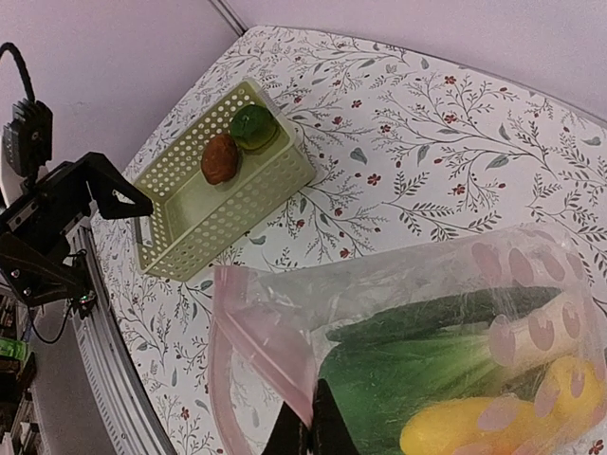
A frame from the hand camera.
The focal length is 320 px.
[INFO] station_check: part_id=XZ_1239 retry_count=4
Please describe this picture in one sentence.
A clear bag with pink dots holding green and yellow vegetables lies on a floral tablecloth near a pale basket with a brown and a green item in it, with a black robot gripper at the left.

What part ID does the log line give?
XZ_1239

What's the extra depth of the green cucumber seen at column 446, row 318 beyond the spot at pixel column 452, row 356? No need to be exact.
37 millimeters

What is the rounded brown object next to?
It is next to a rounded dark green object.

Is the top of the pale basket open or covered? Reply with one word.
Open

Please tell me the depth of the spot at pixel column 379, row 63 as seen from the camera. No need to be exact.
477 millimeters

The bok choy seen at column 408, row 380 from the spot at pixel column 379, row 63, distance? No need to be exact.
464 millimeters

